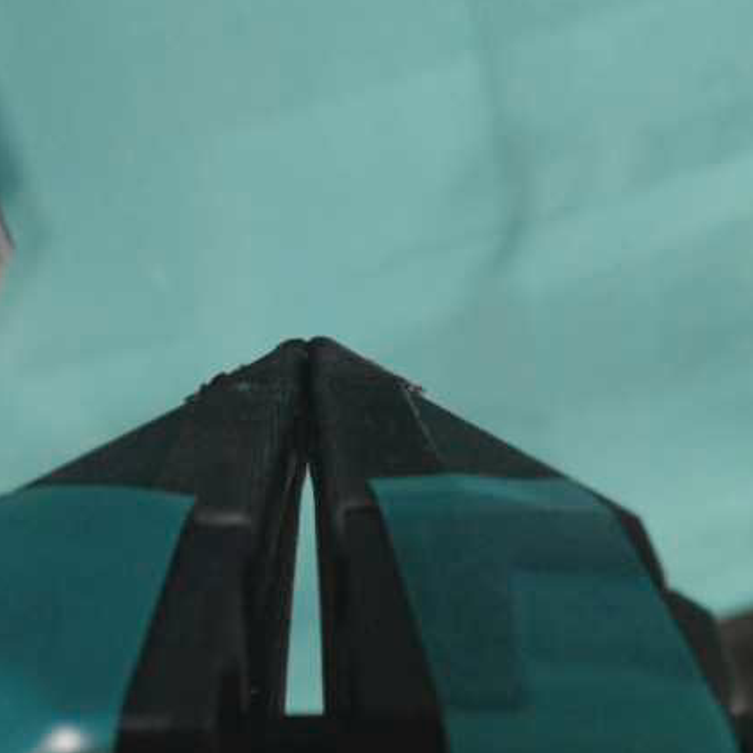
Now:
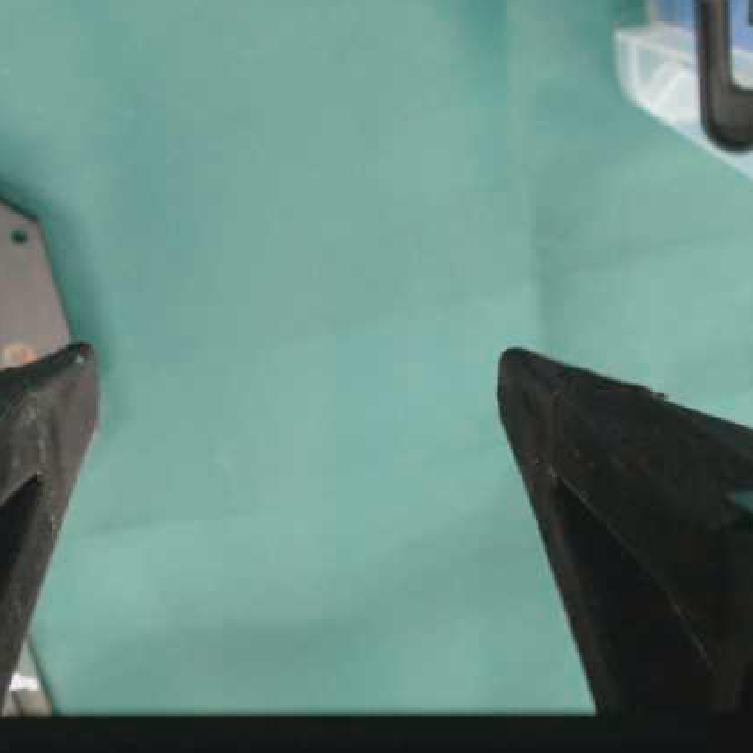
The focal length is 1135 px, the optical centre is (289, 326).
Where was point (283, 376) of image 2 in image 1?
[210, 180]
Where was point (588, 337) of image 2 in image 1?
[540, 114]
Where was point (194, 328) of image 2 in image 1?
[106, 130]
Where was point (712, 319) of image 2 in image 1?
[675, 86]
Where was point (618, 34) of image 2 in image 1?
out of view
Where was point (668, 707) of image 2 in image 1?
on the gripper
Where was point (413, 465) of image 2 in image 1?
[362, 272]
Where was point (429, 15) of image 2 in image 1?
out of view
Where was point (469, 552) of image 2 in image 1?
[431, 366]
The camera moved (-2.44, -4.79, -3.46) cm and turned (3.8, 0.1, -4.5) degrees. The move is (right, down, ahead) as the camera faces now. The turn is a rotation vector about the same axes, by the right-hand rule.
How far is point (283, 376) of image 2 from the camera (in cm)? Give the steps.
Same point in image 1: (210, 180)
Lens distortion: small
Corrected for the turn = (210, 180) rotated by (-3.8, -0.1, 4.5) degrees = (217, 250)
Parallax in y = 250 - 376 = -126 px
Pixels from centre = 250 - 326 = -76 px
Depth = (focal length * move down - pixels from centre * move ahead) / parallax = (1135 * (-4.79) - (-76) * (-3.46)) / (-126) = (-5436.65 - 262.96) / (-126) = -5699.61 / (-126) = 45.2 cm
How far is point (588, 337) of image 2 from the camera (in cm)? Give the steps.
Same point in image 1: (540, 114)
Lens distortion: small
Corrected for the turn = (540, 114) rotated by (-3.8, -0.1, 4.5) degrees = (548, 211)
Parallax in y = 211 - 337 = -126 px
Pixels from centre = 211 - 326 = -115 px
Depth = (focal length * move down - pixels from centre * move ahead) / parallax = (1135 * (-4.79) - (-115) * (-3.46)) / (-126) = (-5436.65 - 397.9) / (-126) = -5834.55 / (-126) = 46.3 cm
